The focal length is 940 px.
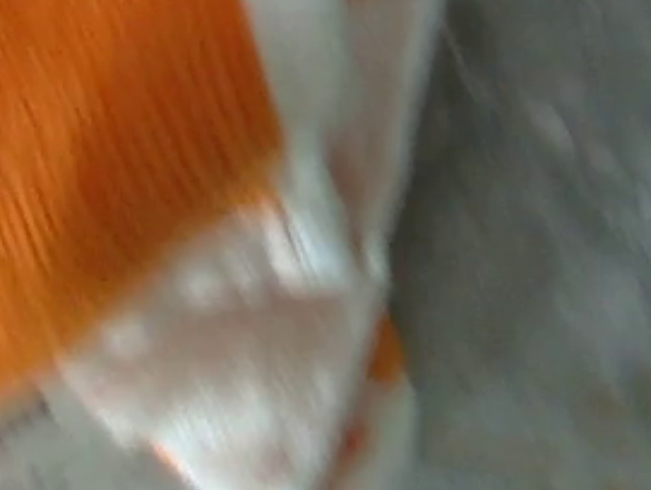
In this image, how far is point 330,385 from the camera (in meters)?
0.119

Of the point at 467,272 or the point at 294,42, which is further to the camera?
the point at 467,272

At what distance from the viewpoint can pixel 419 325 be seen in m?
0.134

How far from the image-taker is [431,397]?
134mm

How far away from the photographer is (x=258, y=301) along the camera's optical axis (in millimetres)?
115

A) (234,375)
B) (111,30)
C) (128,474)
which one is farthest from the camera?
(128,474)

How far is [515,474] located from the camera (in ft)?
0.430

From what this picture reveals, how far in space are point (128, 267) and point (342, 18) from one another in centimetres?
3.5

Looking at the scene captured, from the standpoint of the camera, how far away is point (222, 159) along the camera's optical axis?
0.318 ft

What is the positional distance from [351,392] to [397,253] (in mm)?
22

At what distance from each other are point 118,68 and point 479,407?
0.228 feet

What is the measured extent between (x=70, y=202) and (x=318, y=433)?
0.046 m

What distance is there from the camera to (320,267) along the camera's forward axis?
109 millimetres

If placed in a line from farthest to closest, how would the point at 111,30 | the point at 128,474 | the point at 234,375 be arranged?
the point at 128,474, the point at 234,375, the point at 111,30

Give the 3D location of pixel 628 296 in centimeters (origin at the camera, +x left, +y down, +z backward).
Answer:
(-3.8, 0.6, -12.6)

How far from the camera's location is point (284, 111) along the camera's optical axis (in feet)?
0.314

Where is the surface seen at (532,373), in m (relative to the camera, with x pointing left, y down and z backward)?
(-0.027, 0.017, -0.130)

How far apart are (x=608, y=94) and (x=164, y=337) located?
65mm

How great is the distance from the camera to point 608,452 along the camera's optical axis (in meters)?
0.128

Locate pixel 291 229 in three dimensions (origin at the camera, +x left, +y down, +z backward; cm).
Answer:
(0.4, -0.2, -10.5)

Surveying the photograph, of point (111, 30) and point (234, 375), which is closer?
point (111, 30)

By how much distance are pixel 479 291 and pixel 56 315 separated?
0.059 m
